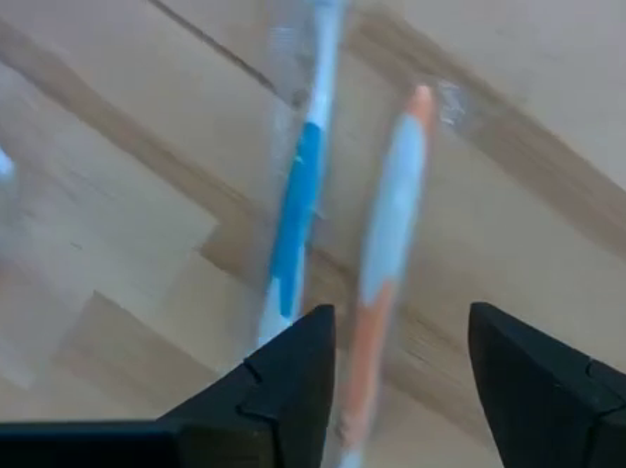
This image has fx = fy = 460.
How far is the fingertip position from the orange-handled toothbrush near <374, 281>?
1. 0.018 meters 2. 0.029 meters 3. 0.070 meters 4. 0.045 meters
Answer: 4
